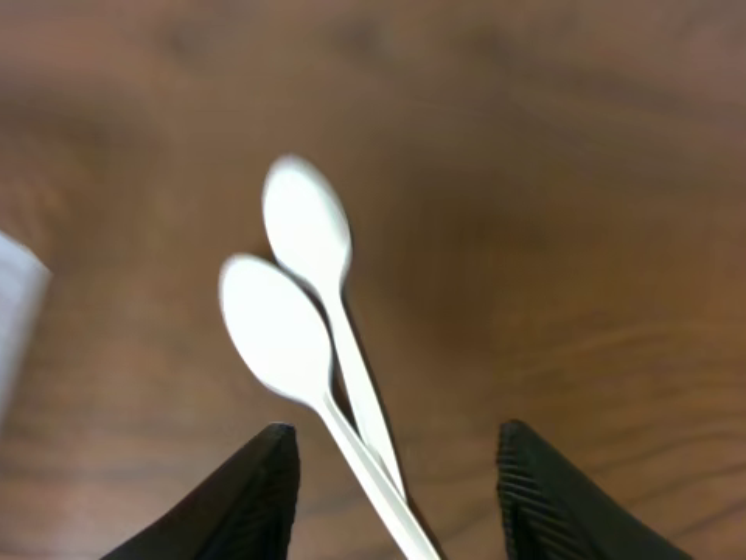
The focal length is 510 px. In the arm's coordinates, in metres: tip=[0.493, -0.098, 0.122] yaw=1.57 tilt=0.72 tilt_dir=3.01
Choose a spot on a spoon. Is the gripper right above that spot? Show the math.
Spoon: at (302, 207)
Where the gripper would land: (357, 440)
Offset right in the picture ≈ -0.028 m
Offset up in the picture ≈ 0.106 m
Picture right, in the arm's axes = (cos(yaw), sin(yaw)) = (cos(1.57), sin(1.57)) = (0.001, 1.000)
Picture up, in the arm's axes = (-sin(yaw), cos(yaw)) = (-1.000, 0.001)
Move = offset right × picture right + offset up × picture up = -0.028 × (0.001, 1.000) + 0.106 × (-1.000, 0.001) = (-0.106, -0.028) m
Goal = tip + move = (0.493, -0.098) + (-0.106, -0.028) = (0.387, -0.126) m
Length of the move = √((-0.106)² + (-0.028)²) = 0.110 m
Lined up (within 0.02 m)? 0.110 ≥ 0.02, so no
